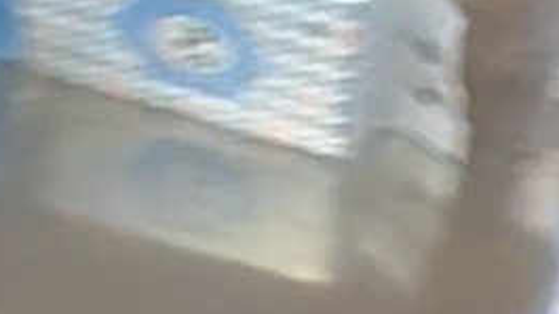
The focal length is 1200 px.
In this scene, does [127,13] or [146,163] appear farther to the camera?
[146,163]

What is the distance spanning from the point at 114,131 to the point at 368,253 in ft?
0.723

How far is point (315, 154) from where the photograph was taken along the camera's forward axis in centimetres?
83.8

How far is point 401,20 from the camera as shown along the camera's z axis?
2.486 feet

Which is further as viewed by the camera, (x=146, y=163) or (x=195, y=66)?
(x=146, y=163)

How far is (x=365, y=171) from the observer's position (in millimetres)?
850

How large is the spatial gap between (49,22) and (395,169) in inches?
10.35

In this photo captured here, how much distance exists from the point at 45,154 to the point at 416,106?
287 mm

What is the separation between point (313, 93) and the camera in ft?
2.606

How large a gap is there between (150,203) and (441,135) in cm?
24.0

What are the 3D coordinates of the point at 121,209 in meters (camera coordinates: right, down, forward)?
(-0.122, 0.040, 0.930)

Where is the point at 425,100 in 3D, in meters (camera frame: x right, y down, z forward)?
(0.098, -0.039, 0.811)

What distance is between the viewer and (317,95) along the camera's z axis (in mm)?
797

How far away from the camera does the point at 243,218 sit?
0.916 m

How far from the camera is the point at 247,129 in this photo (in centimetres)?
85.6

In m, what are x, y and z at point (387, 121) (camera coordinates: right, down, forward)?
(0.073, -0.025, 0.821)

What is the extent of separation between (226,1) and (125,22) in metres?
0.089

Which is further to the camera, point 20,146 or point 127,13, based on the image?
point 20,146

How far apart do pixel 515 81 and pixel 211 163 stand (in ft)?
0.777

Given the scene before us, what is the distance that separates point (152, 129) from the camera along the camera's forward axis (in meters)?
0.888

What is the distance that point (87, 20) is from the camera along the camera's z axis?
2.685ft
